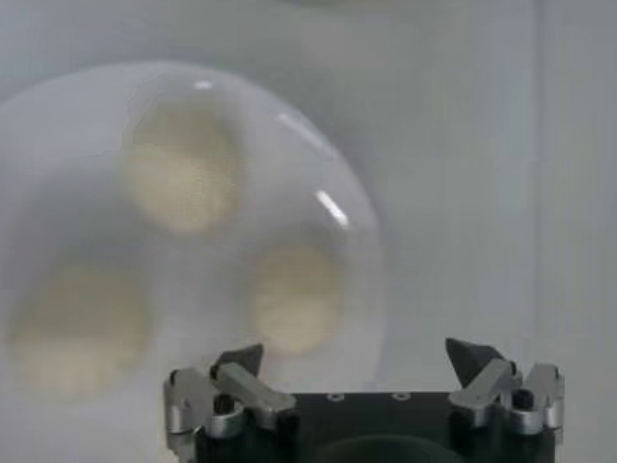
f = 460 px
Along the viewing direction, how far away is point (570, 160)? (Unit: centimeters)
46.2 centimeters
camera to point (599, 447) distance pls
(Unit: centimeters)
42.1 centimeters
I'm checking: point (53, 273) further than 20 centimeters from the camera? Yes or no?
Yes
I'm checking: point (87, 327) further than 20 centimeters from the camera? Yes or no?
Yes
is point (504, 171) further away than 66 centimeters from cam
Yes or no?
No
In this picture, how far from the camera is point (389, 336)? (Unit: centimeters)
37.0 centimeters
